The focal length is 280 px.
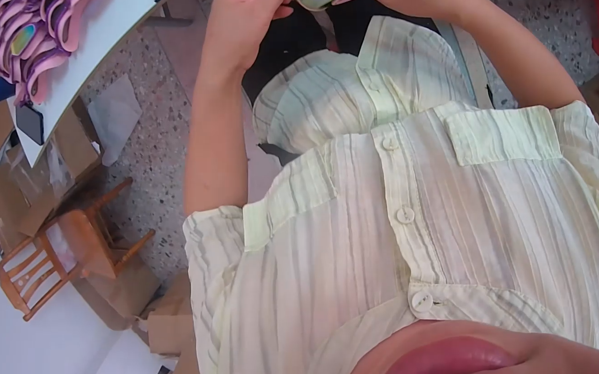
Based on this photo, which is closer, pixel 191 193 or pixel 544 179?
pixel 544 179

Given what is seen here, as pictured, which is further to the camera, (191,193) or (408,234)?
(191,193)

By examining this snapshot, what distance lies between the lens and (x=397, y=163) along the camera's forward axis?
0.206 meters

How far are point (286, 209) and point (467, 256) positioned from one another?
13.8cm

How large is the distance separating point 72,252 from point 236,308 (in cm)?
155.0

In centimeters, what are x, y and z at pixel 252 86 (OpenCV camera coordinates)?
(-8.3, -17.3, 46.0)

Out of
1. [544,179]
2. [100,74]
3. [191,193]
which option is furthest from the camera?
[100,74]

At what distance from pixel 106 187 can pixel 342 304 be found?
1.718 m

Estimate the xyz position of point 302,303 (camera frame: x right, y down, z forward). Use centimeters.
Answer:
(0.2, 7.7, 17.6)

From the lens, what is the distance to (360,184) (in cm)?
21.2

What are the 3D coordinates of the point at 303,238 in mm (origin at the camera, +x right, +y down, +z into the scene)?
(3, 37, 199)

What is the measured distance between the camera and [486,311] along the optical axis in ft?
0.413

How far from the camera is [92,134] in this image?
1.045 m

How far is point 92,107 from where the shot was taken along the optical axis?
3.664 feet

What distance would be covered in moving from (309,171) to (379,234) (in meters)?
0.072

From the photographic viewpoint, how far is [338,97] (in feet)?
0.985

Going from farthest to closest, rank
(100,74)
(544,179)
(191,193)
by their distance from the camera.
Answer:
(100,74) → (191,193) → (544,179)

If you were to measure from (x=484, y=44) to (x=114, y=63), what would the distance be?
1370 mm

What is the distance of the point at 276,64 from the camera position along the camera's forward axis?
18.10 inches

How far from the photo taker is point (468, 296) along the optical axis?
0.448 feet

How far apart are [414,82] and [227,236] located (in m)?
0.258

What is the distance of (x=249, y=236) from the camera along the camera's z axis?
248 millimetres
